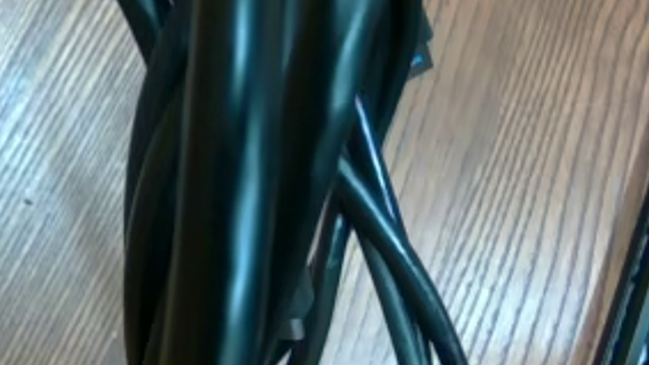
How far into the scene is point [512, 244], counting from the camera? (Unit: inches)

Point [512, 244] sits about 14.3 in away.

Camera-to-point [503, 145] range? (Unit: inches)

About 14.4 in from the camera.

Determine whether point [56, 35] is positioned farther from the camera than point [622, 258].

no

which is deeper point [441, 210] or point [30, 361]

My answer is point [441, 210].

